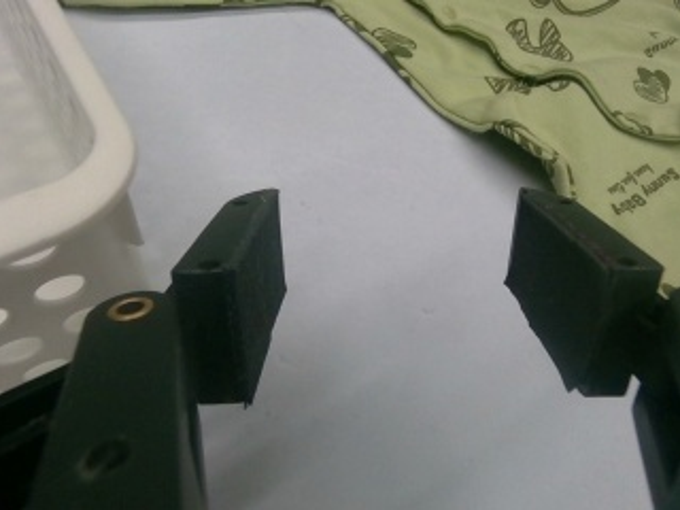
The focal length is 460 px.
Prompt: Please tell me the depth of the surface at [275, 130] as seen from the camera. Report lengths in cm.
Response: 19.8

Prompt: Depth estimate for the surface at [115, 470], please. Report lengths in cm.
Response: 5.0

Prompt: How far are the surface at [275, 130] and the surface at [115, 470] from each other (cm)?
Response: 16.6

